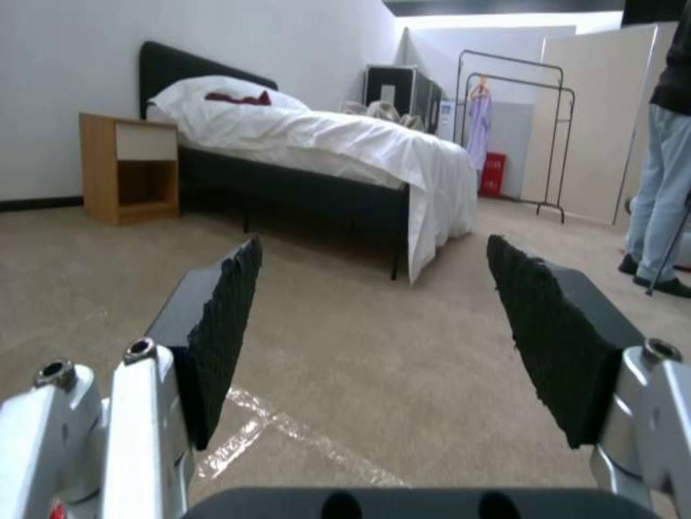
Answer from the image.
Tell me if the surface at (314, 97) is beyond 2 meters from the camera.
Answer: Yes
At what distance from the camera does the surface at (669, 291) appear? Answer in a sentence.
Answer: Its depth is about 2.06 meters.
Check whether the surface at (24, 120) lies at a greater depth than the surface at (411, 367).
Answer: Yes
